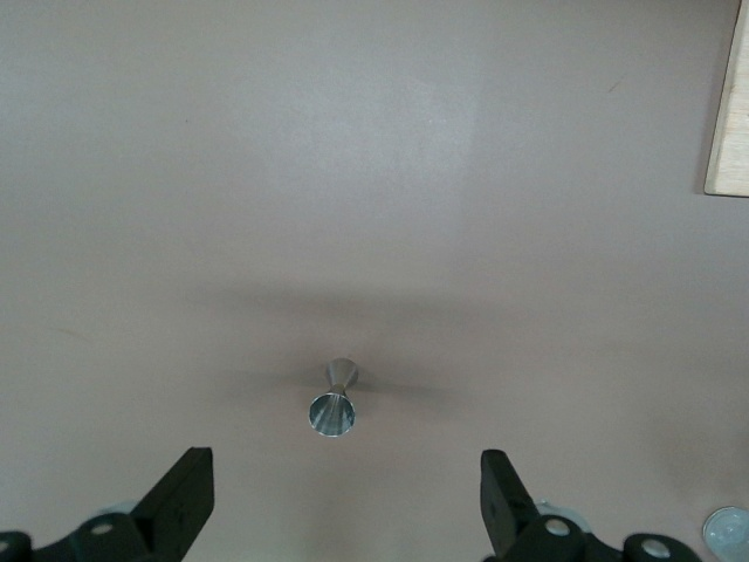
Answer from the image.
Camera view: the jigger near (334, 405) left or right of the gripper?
left
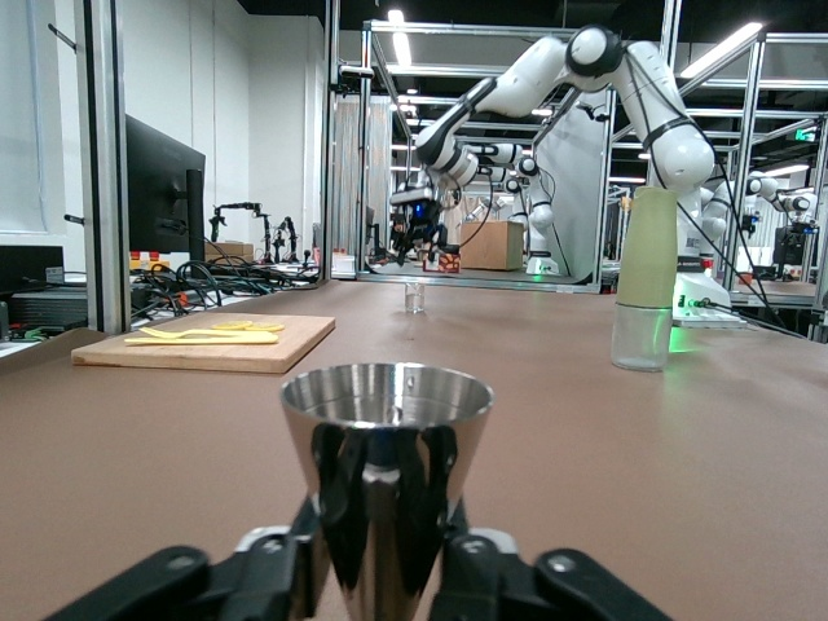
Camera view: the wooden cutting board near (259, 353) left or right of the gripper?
left
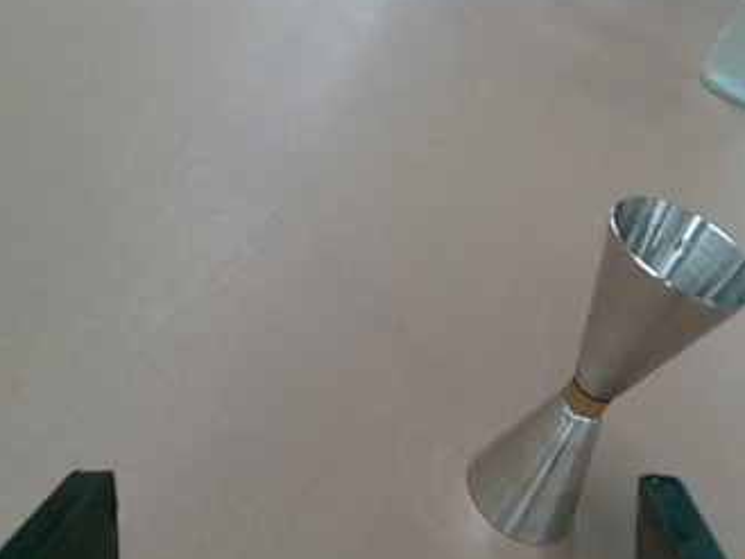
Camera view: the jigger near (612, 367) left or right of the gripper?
right
